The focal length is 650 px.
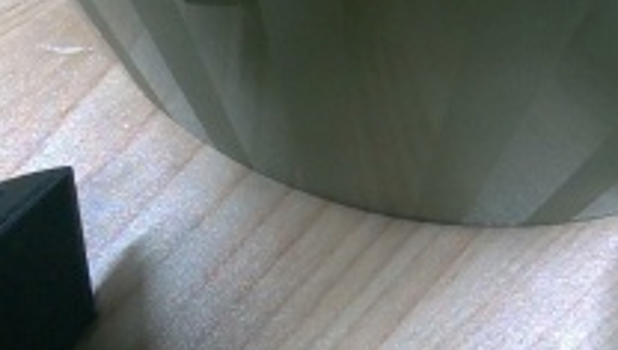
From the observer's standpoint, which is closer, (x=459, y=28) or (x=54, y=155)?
(x=459, y=28)

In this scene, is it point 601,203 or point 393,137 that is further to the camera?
point 601,203

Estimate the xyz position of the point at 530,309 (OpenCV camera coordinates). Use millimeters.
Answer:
(33, 20, 94)

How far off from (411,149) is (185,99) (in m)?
0.031

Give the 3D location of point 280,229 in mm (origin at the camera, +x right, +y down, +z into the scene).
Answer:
(-4, 9, 102)

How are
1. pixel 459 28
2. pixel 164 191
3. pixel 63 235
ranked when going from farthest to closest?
pixel 164 191, pixel 63 235, pixel 459 28

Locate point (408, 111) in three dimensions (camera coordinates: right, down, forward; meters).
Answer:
(0.010, -0.006, 0.065)

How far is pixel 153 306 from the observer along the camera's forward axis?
98mm

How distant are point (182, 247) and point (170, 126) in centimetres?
2.2

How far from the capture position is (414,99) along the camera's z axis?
0.062 m

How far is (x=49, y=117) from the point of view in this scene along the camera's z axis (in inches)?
4.43

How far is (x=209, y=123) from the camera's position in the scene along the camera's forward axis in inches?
3.43

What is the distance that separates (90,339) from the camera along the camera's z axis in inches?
3.79

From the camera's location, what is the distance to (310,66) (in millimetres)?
62

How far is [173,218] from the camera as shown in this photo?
10.3cm

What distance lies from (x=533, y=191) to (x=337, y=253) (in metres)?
0.033

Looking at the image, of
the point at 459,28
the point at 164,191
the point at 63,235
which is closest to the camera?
the point at 459,28

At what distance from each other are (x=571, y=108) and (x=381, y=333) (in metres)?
0.047

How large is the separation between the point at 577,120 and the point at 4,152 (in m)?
0.091

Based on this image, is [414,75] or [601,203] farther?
[601,203]

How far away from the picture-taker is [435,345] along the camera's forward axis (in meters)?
0.093

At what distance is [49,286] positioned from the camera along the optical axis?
0.077m

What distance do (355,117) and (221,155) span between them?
0.144ft
